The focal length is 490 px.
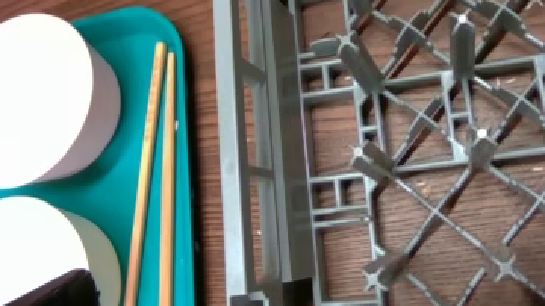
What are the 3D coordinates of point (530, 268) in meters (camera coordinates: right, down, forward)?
(0.140, 0.063, 0.256)

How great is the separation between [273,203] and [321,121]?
0.082 meters

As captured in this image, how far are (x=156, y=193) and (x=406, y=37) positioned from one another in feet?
0.640

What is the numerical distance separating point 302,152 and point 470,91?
0.343 feet

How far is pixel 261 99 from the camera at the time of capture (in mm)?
262

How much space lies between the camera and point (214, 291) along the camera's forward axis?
32.6 centimetres

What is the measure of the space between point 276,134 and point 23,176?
0.182 m

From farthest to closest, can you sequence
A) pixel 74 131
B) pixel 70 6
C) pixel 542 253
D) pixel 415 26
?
1. pixel 70 6
2. pixel 74 131
3. pixel 415 26
4. pixel 542 253

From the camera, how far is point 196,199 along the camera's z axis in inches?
13.36

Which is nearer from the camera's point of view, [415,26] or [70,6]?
[415,26]

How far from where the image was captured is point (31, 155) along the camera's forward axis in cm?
36.2

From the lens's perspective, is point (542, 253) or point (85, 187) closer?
point (542, 253)

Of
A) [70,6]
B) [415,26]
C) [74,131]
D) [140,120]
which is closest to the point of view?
[415,26]

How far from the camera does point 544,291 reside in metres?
0.251

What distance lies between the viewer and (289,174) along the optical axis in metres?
0.267

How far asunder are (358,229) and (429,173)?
5.3 centimetres

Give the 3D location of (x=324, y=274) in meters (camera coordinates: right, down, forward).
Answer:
(0.031, 0.071, 0.290)

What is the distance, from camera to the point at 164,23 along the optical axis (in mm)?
354

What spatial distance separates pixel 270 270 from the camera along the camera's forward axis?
0.245m

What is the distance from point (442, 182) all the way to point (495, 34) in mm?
94

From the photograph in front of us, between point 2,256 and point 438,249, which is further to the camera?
point 2,256

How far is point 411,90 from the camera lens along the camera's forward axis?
29.0 cm

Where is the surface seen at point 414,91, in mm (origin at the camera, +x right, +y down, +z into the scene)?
(86, -37, 289)
